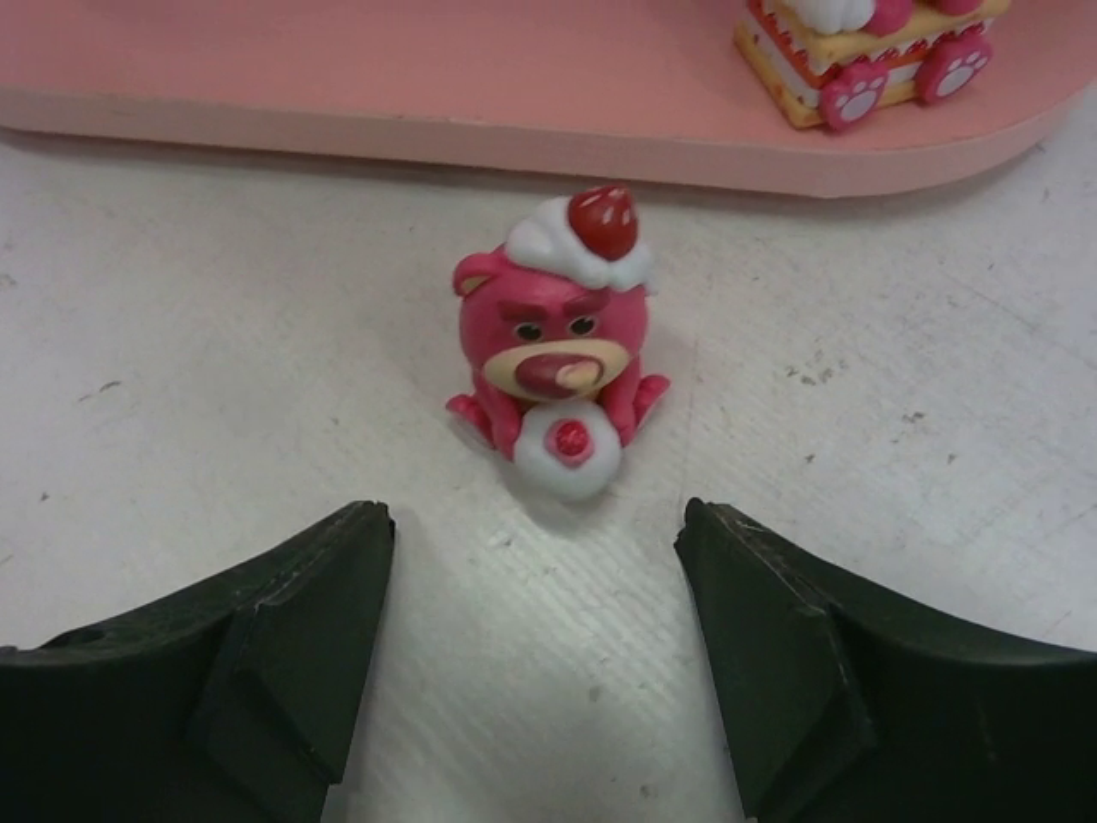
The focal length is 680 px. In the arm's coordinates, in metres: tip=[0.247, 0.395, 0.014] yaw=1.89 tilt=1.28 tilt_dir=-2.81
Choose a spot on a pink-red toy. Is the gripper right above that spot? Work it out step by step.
Pink-red toy: pixel (554, 304)
Where the gripper would land: (531, 494)
Error right in the picture ~ 0.006 m
Error up in the picture ~ 0.021 m
Picture right, in the arm's axes = (cos(yaw), sin(yaw)) = (cos(1.89), sin(1.89)) = (-0.314, 0.949)
Picture up, in the arm's axes = (-sin(yaw), cos(yaw)) = (-0.949, -0.314)
Move = error right * picture right + error up * picture up = 0.006 * (-0.314, 0.949) + 0.021 * (-0.949, -0.314) = (-0.022, -0.001) m
Target = tip + move = (0.247, 0.395) + (-0.022, -0.001) = (0.225, 0.394) m
Length of the move = sqrt((-0.022)**2 + (-0.001)**2) = 0.022 m
Lined up (within 0.02 m)? 0.022 >= 0.02, so no
